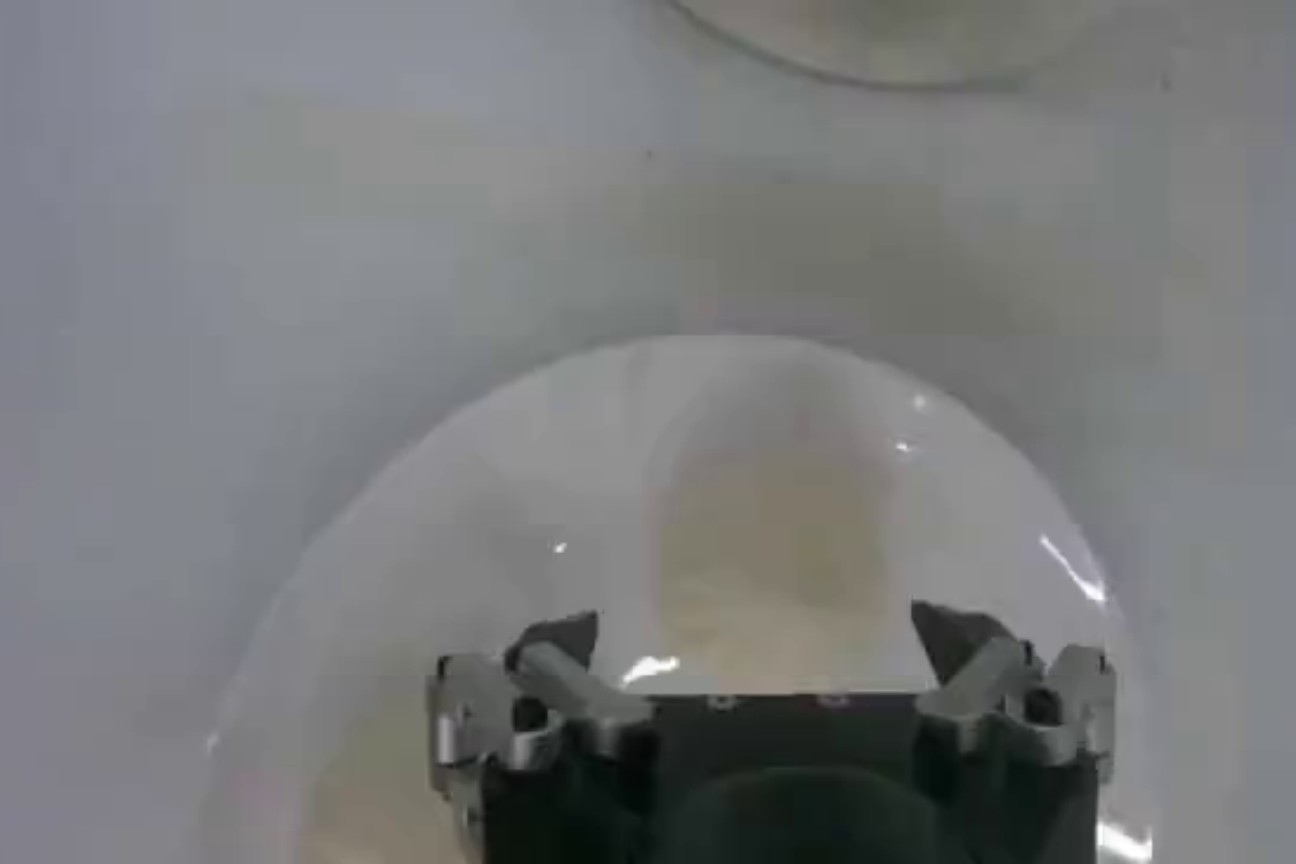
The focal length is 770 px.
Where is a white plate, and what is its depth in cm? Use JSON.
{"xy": [725, 487], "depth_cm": 26.0}
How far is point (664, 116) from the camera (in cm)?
27.3
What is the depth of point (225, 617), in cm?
23.0
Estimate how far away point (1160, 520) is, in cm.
30.8
